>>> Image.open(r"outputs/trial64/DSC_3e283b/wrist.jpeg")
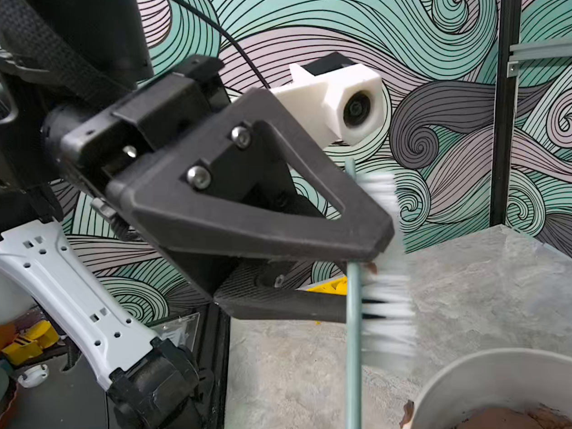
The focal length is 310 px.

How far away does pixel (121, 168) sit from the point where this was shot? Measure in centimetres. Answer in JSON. {"result_cm": 12}
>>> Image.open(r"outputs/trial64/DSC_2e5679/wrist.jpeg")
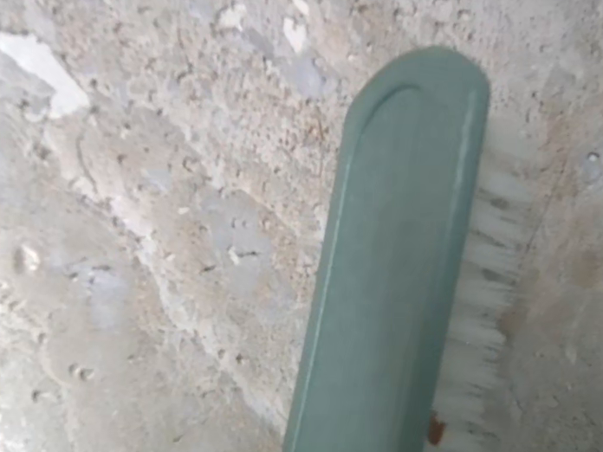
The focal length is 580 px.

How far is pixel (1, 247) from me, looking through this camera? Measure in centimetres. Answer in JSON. {"result_cm": 10}
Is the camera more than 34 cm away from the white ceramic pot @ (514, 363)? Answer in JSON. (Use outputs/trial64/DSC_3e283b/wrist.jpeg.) {"result": false}
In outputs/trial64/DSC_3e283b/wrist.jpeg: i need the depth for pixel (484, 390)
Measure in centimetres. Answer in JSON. {"result_cm": 24}
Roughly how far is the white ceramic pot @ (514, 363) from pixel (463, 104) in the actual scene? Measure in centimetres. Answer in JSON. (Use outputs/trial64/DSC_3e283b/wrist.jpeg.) {"result_cm": 60}
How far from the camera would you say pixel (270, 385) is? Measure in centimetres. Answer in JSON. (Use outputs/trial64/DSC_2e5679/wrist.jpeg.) {"result_cm": 11}
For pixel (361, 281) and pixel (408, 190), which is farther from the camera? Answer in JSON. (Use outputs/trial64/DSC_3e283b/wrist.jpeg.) {"result": "pixel (408, 190)"}
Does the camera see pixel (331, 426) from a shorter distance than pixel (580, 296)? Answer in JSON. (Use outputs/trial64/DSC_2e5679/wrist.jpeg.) {"result": true}
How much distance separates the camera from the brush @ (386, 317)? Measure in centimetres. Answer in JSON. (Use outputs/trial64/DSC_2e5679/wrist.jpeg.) {"result_cm": 10}
